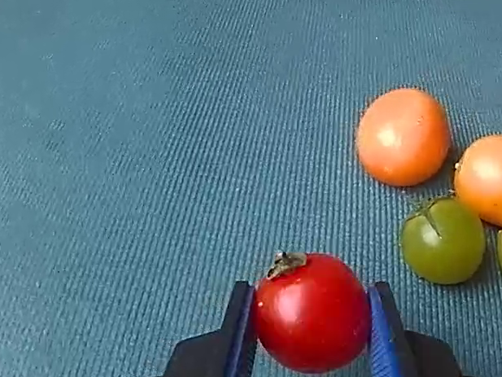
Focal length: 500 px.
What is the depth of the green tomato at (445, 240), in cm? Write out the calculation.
Physical size ≈ 2.8 cm
Endpoints: (414, 271), (474, 212)
Size in pixels = √((474 - 414)² + (271 - 212)²) = 84 px
Distance = focal length · physical size / size in pixels = 500 · 2.8 / 84 = 16.7 cm
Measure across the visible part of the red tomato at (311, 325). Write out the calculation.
Physical size ≈ 2.9 cm
Endpoints: (311, 253), (311, 372)
Size in pixels = 372 - 253 = 119 px
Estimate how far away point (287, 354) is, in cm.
11.2
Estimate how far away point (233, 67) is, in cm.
24.7
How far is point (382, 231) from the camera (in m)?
0.19
